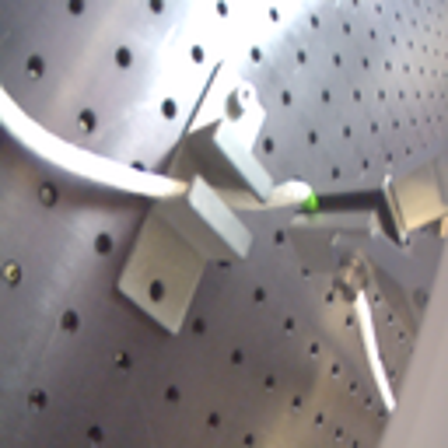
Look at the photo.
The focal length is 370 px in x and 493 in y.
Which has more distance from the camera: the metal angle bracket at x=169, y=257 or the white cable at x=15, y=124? The metal angle bracket.
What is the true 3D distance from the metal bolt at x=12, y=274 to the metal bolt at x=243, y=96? 4.4 inches.
